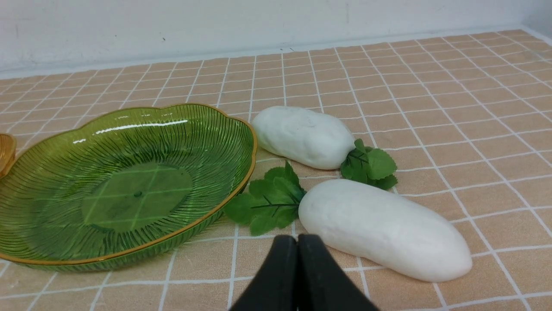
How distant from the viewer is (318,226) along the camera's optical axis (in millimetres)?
298

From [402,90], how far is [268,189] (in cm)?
31.2

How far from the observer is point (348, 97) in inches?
21.84

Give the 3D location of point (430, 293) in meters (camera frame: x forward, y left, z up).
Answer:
(0.274, -0.102, -0.091)

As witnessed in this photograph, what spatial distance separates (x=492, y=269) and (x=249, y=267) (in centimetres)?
18.1

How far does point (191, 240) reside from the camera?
334 mm

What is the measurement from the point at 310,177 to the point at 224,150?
104 mm

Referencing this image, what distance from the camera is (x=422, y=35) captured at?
29.46 inches

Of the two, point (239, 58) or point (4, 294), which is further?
point (239, 58)

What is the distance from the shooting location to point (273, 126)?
413 millimetres

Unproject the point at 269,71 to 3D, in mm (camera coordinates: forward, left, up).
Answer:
(664, 25, 154)

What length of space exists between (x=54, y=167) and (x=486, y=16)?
0.757 meters

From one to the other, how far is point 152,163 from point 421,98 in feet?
1.174

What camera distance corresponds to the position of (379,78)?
600 millimetres

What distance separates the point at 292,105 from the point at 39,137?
13.48 inches

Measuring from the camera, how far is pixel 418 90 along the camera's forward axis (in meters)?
0.555

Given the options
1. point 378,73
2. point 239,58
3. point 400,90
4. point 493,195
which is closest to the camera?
point 493,195

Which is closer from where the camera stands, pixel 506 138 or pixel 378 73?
pixel 506 138

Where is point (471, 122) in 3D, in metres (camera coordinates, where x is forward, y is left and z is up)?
(0.467, -0.222, 0.048)

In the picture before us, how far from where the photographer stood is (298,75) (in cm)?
64.2

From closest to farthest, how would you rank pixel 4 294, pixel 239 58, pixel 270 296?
pixel 270 296, pixel 4 294, pixel 239 58

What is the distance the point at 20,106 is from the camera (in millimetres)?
623
